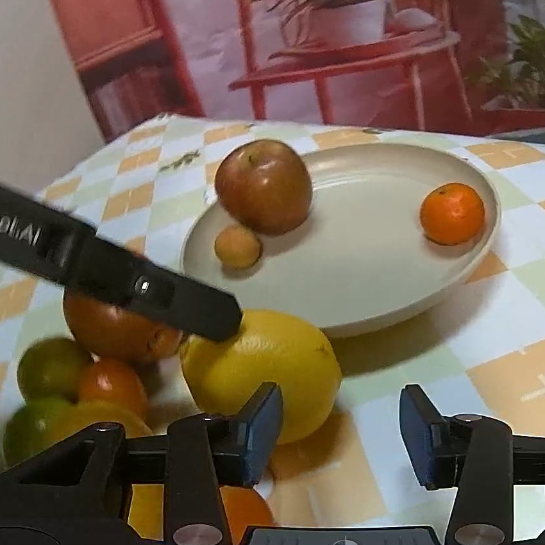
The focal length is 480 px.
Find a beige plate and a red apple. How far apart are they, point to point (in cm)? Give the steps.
Beige plate: pixel (360, 268), depth ≈ 28.0 cm
Red apple: pixel (263, 184), depth ≈ 28.8 cm
Gap in the image plane ≈ 7.8 cm
Depth gap = 28.8 - 28.0 = 0.8 cm
Total distance = √(gap in the image plane² + depth gap²) = √(7.8² + 0.8²) = 7.8 cm
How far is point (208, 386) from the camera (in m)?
0.155
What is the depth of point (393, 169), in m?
0.344
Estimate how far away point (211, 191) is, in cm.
40.8
